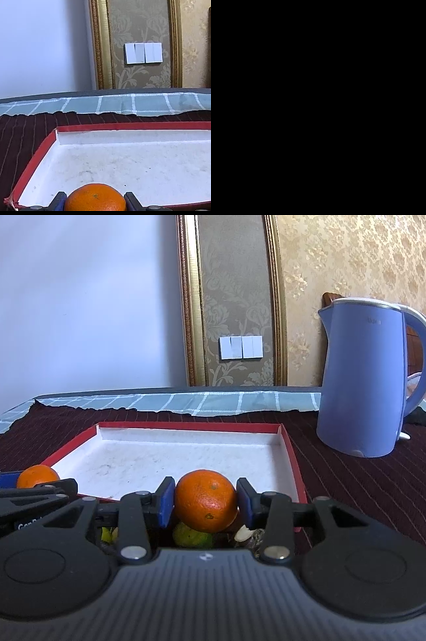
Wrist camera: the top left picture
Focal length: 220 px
Prompt: Next: the point at (121,150) or the red tray at (35,163), which is closer to the camera? Reply in plain English.
Response: The red tray at (35,163) is nearer the lens.

Prompt: Which one is deeper in the image, the point at (45,63) or the point at (202,100)? Reply in plain English.
Response: My answer is the point at (45,63).

Prompt: Determine whether the point at (157,75) is positioned at a distance of less than 60 cm from the camera. Answer yes or no.
Response: no

Prompt: Could you work out the distance between the red tray at (35,163) and the point at (121,150)? Reply in plain English.
Response: My estimate is 13.9 cm.

